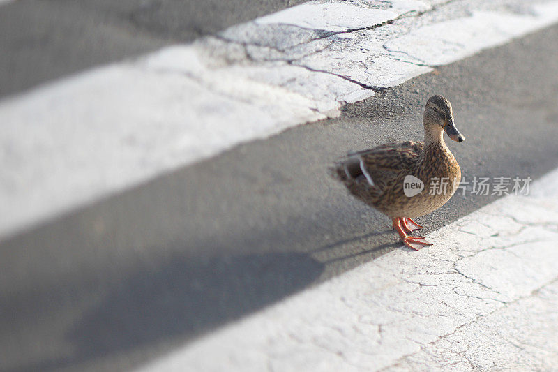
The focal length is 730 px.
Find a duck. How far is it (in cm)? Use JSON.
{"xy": [408, 173], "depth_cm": 106.1}
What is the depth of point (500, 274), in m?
1.12
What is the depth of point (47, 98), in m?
0.78
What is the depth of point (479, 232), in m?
1.16
